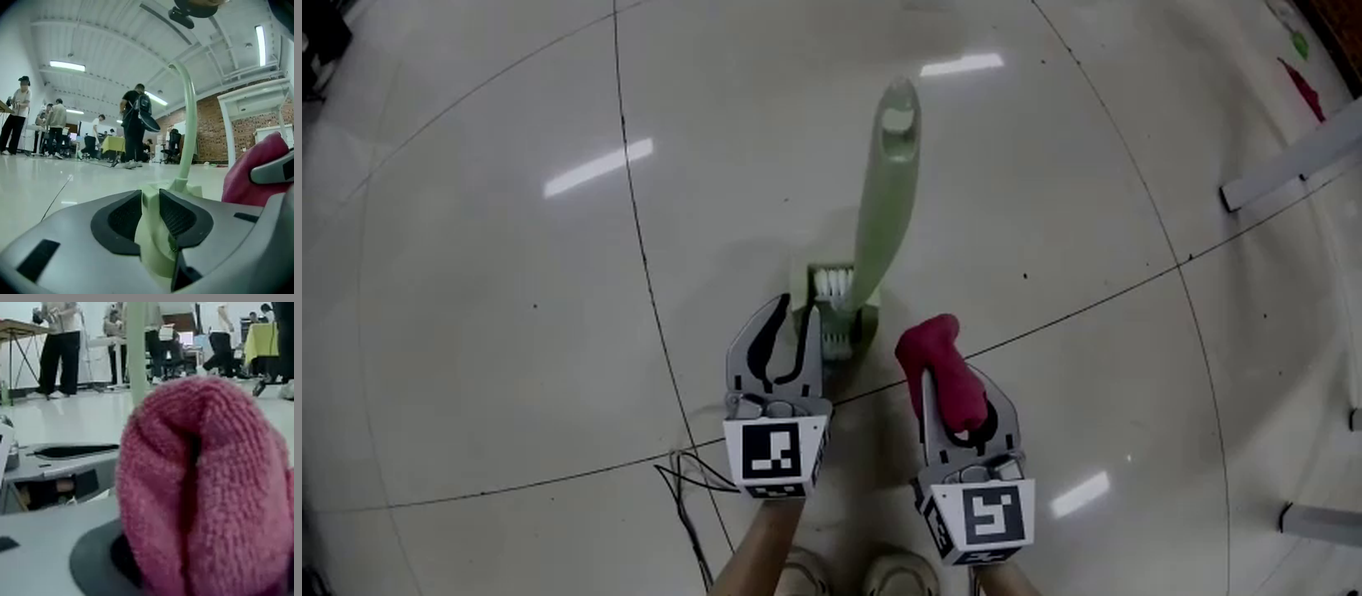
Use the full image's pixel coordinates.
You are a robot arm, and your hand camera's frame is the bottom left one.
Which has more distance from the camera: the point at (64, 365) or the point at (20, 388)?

The point at (20, 388)

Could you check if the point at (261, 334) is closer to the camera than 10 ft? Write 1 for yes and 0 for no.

1

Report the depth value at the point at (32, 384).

10.3 ft

